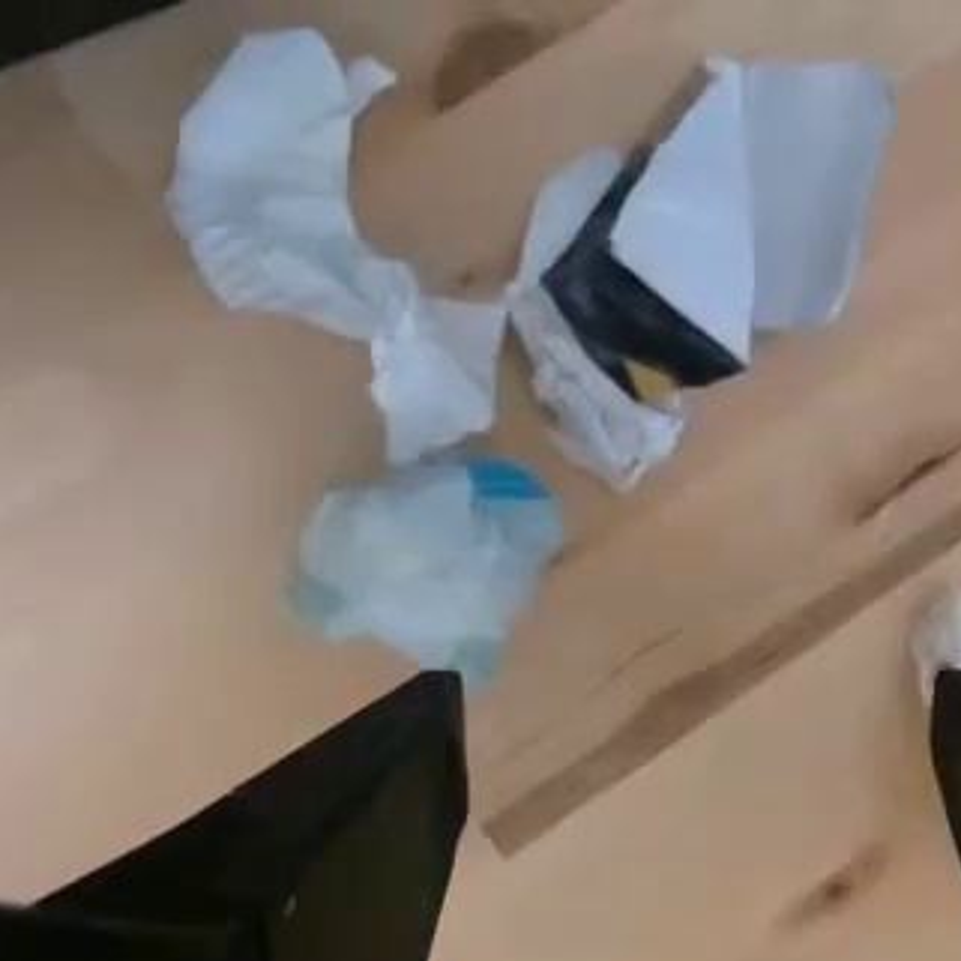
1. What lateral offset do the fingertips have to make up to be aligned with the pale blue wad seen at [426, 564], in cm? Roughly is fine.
Around 4 centimeters to the left.
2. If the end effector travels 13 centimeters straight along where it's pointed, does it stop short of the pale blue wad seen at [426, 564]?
No.
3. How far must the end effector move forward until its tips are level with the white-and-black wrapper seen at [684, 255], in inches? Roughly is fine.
The white-and-black wrapper seen at [684, 255] is 3 inches ahead.
